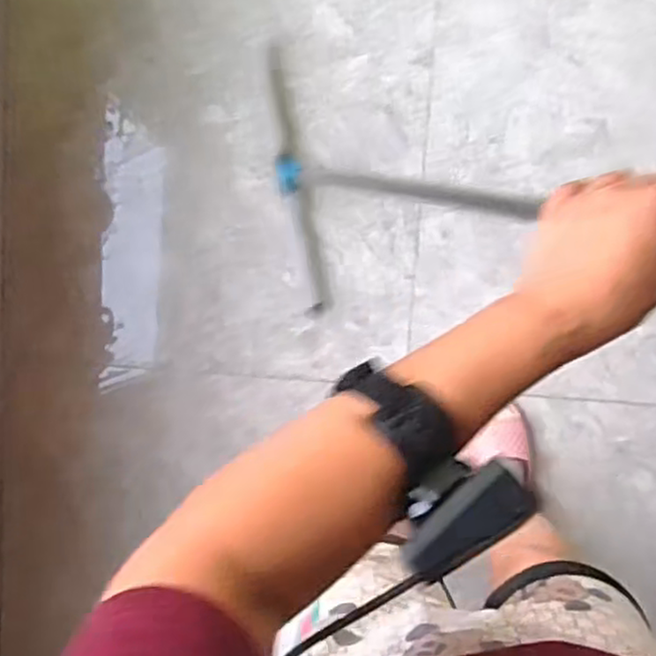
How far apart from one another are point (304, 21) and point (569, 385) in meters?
0.79

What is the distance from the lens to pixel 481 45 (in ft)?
4.17

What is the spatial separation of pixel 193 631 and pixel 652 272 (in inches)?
11.58

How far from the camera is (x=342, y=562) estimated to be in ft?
1.06

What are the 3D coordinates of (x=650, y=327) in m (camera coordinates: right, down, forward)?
(0.554, 0.006, 1.292)

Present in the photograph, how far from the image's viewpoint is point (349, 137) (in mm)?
1266

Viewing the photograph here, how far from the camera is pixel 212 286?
4.196 feet

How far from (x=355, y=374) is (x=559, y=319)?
10.7 centimetres

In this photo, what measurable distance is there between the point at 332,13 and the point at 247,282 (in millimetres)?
481

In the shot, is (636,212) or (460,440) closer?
(460,440)

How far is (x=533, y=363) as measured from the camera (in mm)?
366

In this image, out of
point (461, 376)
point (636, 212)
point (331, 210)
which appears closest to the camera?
point (461, 376)

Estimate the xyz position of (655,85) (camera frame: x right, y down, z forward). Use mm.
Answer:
(541, -400, 1273)

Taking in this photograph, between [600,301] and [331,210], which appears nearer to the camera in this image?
[600,301]

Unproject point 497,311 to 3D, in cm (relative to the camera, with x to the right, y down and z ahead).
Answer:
(8.8, -0.7, 38.6)

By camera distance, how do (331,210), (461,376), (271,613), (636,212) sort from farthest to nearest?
(331,210)
(636,212)
(461,376)
(271,613)

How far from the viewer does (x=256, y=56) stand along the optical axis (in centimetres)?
126.0

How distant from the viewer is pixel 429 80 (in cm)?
126.6

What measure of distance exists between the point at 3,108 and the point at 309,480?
1.17m

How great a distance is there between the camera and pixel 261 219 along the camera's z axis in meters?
1.26

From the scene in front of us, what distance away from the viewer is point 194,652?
249 mm

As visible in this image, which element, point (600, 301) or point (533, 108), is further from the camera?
point (533, 108)

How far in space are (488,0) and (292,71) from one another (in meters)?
0.35
